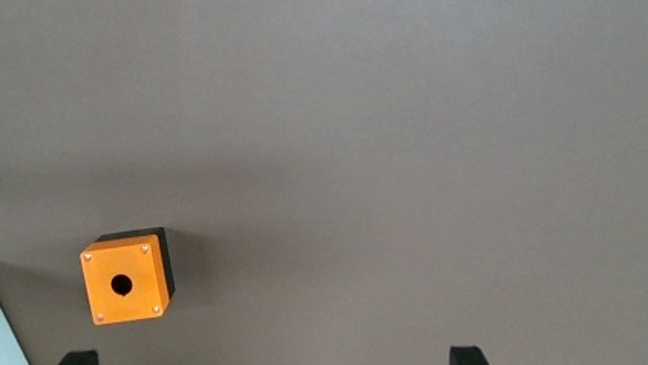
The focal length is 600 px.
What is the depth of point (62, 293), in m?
0.658
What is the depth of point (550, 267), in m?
0.662
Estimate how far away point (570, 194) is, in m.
0.651
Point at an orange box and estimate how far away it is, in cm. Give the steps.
Location: (129, 279)
Edge pixels: (121, 234), (134, 320)
Size in pixels = √((134 − 121)² + (320 − 234)²) = 87 px
Actual size ≈ 8.9 cm
Depth = focal length × actual size / size in pixels = 600 × 8.9 / 87 = 61.4 cm
